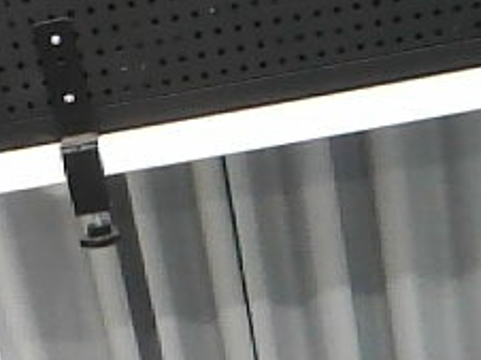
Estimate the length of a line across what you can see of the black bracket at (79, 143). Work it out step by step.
Physical size ≈ 18.1 cm
Edge pixels: (51, 19), (103, 246)
Size in the image = √((103 − 51)² + (246 − 19)²) = 233 px
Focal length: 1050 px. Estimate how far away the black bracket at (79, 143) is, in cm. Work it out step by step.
Distance from the camera = focal length × physical size / size in the image = 1050 × 18.1 / 233 = 81.6 cm
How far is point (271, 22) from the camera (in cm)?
83.7
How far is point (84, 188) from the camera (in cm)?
83.9
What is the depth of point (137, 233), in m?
1.59
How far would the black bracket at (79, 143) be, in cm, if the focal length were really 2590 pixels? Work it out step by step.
Distance from the camera = focal length × physical size / size in the image = 2590 × 18.1 / 233 = 201.2 cm
